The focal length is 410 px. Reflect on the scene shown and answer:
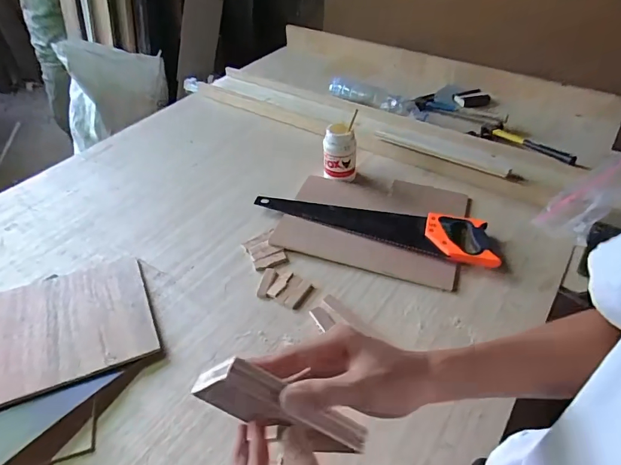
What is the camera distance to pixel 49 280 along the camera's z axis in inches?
31.13

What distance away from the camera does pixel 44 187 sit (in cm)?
103.8

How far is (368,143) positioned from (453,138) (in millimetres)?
220

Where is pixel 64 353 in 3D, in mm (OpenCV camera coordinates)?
(-398, 197, 659)

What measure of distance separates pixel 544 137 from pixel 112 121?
1.834 metres

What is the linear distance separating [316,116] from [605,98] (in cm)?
79.2

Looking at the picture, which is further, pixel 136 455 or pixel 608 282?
pixel 136 455

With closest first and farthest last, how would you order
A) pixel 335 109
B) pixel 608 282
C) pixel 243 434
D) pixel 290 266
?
pixel 243 434 < pixel 608 282 < pixel 290 266 < pixel 335 109

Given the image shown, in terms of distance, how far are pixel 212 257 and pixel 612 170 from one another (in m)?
0.861

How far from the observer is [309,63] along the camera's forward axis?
5.043ft

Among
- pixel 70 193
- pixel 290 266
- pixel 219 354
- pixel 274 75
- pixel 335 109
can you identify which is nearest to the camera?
pixel 219 354

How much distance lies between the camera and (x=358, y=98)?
1.213 metres

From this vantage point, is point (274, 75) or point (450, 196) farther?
point (274, 75)

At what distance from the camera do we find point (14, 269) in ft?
2.803

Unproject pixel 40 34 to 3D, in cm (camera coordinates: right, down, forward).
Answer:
(-148.9, -109.0, 233.7)

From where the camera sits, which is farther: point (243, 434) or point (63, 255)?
point (63, 255)

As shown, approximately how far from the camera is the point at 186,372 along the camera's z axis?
0.657 meters

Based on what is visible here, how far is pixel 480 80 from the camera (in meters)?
1.256

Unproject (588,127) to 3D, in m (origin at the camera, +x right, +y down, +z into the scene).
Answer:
(0.772, -0.292, 1.124)

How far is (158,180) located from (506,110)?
3.174 ft

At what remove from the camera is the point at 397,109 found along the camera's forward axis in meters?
1.159

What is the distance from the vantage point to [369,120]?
1.140 meters

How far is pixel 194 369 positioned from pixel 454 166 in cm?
71.5
